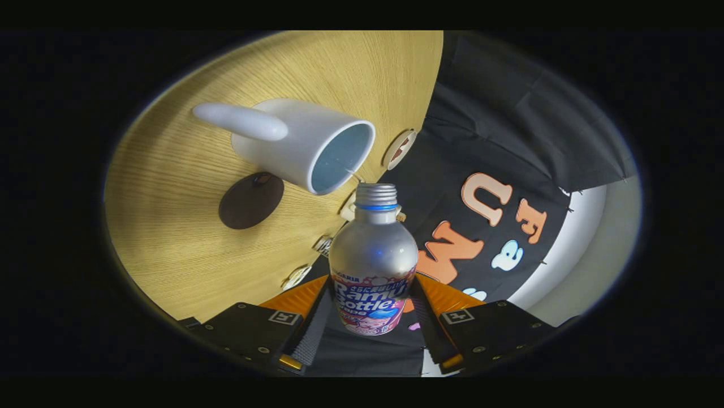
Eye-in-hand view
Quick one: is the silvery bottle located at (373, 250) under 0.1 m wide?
Yes
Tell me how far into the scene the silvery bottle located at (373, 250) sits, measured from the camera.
10.6 cm
